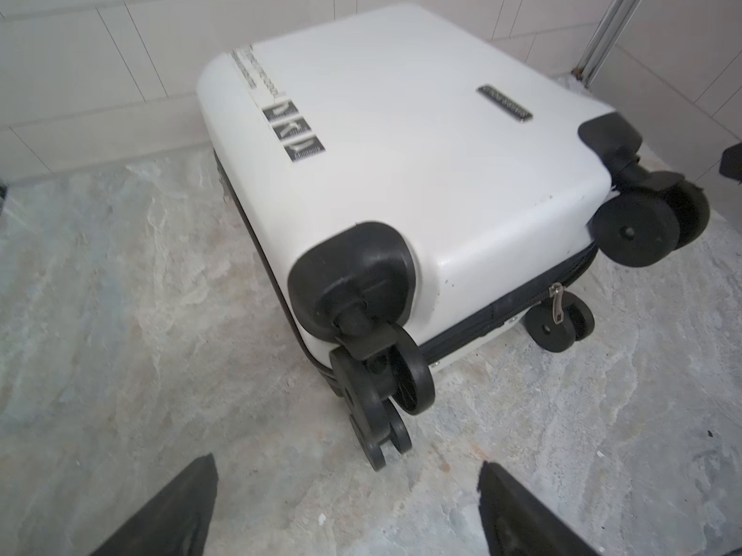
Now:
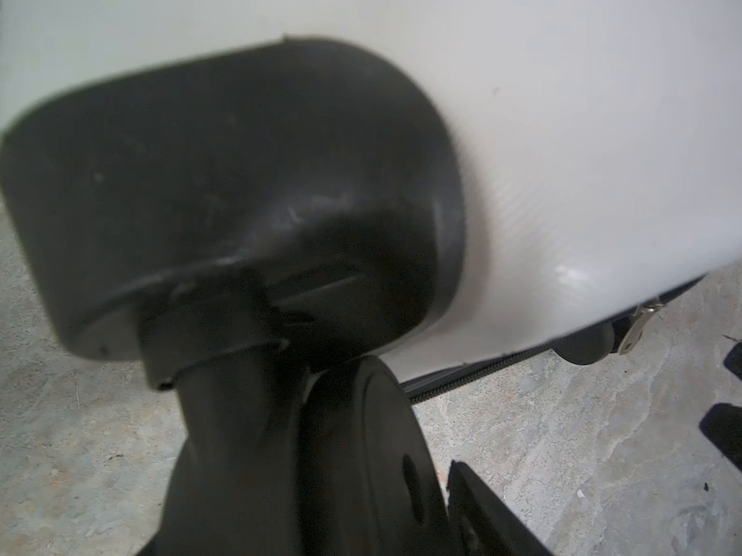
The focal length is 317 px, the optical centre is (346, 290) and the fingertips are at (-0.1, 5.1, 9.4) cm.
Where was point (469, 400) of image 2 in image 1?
[489, 396]
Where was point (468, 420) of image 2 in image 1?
[492, 410]
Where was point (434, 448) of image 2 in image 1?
[471, 434]
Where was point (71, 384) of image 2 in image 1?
[220, 427]
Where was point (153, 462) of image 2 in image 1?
[278, 472]
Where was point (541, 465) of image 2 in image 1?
[560, 436]
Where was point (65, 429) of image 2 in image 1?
[219, 458]
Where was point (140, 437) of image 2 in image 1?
[267, 457]
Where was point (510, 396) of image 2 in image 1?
[520, 387]
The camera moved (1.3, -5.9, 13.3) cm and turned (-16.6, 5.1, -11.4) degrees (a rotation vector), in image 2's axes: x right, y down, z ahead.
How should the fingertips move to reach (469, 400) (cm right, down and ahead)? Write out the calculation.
In image 1: (489, 396)
Lens distortion: small
Without the rotation = (489, 396) rotated by (16.6, -5.1, 11.4) degrees = (436, 320)
Parallax in y = 320 − 400 = -80 px
Pixels from centre = 320 − 290 = 30 px
Depth = (focal length × move down − pixels from centre × move ahead) / parallax = (317 × (-5.9) − 30 × 13.3) / (-80) = (-1870.3 − 399) / (-80) = -2269.3 / (-80) = 28.4 cm
Right of the camera ≈ 11.0 cm
Down from the camera ≈ 9.2 cm
From the fingertips = (right, down, depth) − fingertips = (11.0, 9.2, 28.4) − (-0.1, 5.1, 9.4) = (11.1, 4.1, 19.0) cm
Between the fingers? no
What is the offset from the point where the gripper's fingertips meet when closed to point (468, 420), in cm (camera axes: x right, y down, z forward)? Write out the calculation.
In image 1: (492, 410)
Lens distortion: small
Without the rotation = (492, 410) rotated by (16.6, -5.1, 11.4) degrees = (435, 332)
Parallax in y = 332 − 420 = -88 px
Pixels from centre = 332 − 290 = 42 px
Depth = (focal length × move down − pixels from centre × move ahead) / parallax = (317 × (-5.9) − 42 × 13.3) / (-88) = (-1870.3 − 558.6) / (-88) = -2428.9 / (-88) = 27.6 cm
Right of the camera ≈ 10.7 cm
Down from the camera ≈ 10.5 cm
From the fingertips = (right, down, depth) − fingertips = (10.7, 10.5, 27.6) − (-0.1, 5.1, 9.4) = (10.8, 5.4, 18.2) cm
Between the fingers? no
